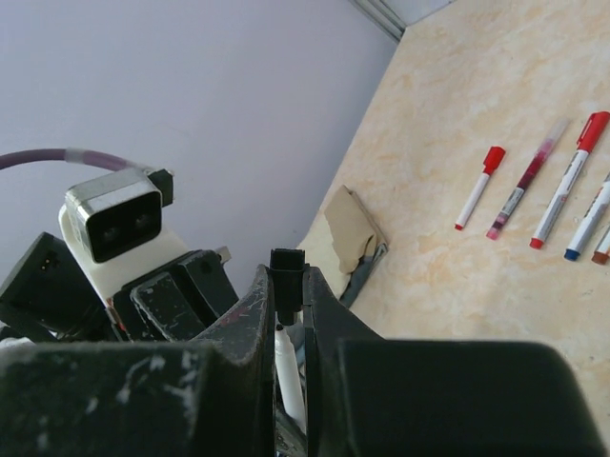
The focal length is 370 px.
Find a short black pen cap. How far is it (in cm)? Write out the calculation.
Location: (286, 274)
Opposite edges: (286, 248), (286, 325)
Apparent span = 325 - 248 = 77 px
Physical span ≈ 3.0 cm
Depth = focal length · physical span / apparent span = 370 · 3.0 / 77 = 14.4 cm
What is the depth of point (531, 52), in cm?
45.9
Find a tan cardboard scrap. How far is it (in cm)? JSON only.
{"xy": [351, 228], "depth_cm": 56.2}
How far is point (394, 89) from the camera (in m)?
0.719
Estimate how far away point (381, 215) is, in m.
0.573
